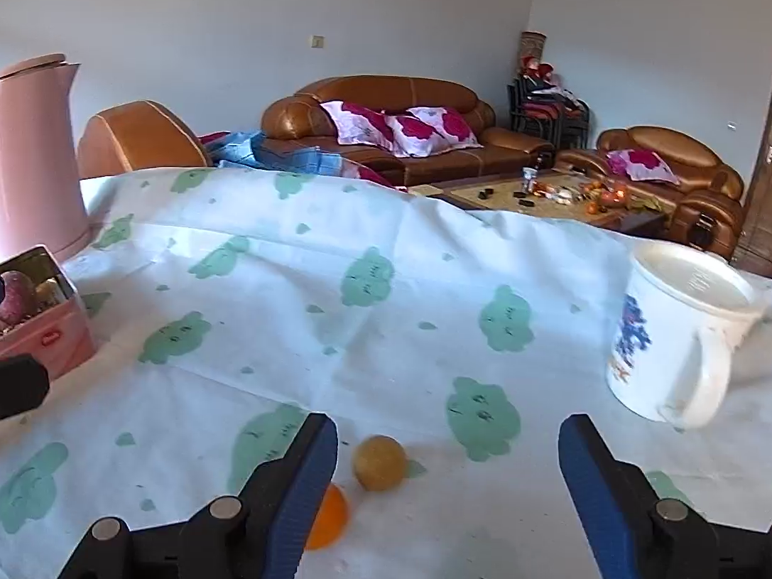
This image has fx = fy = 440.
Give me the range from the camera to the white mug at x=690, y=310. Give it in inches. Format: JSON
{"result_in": 8.5}

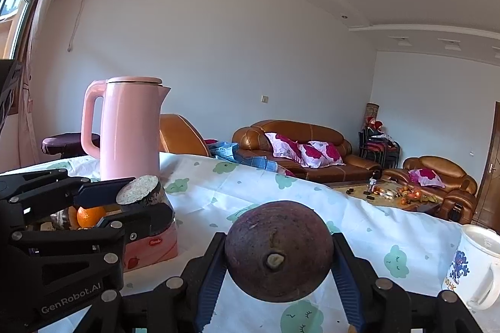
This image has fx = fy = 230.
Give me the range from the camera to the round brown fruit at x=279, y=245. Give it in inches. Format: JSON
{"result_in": 3.5}

